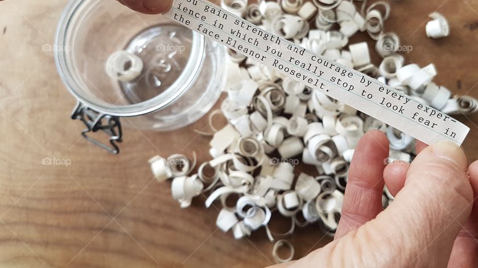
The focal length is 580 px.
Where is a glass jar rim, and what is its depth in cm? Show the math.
Location: (103, 106)
Opposite edges: (56, 38), (182, 92)
Size in the image = √((182 - 56)² + (92 - 38)²) = 137 px
Actual size ≈ 7.8 cm
Depth = focal length · actual size / size in the image = 580 · 7.8 / 137 = 33.0 cm
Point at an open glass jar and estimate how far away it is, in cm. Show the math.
Location: (151, 80)
Opposite edges: (56, 38), (216, 99)
Size in the image = √((216 - 56)² + (99 - 38)²) = 171 px
Actual size ≈ 10.8 cm
Depth = focal length · actual size / size in the image = 580 · 10.8 / 171 = 36.6 cm
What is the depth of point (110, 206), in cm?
35.5
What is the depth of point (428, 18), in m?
0.379
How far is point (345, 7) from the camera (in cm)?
37.6
